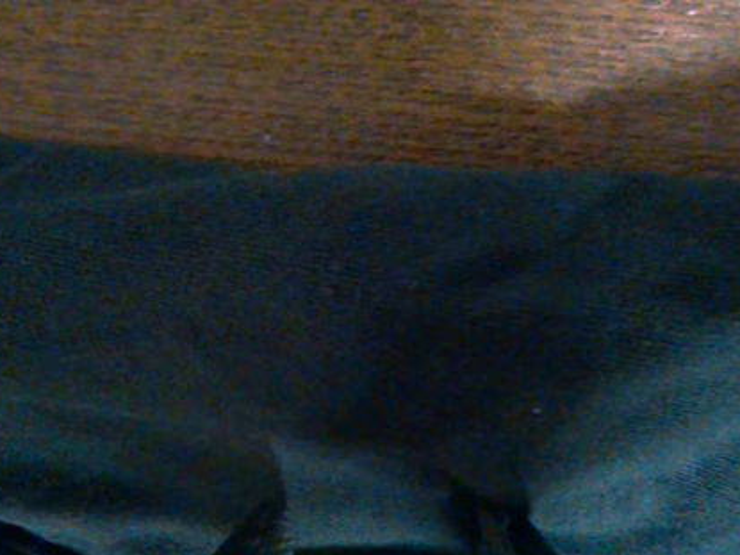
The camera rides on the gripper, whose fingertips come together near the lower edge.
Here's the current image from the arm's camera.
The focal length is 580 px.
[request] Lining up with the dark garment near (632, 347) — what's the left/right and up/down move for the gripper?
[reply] 3.5 cm to the right, 3.6 cm up
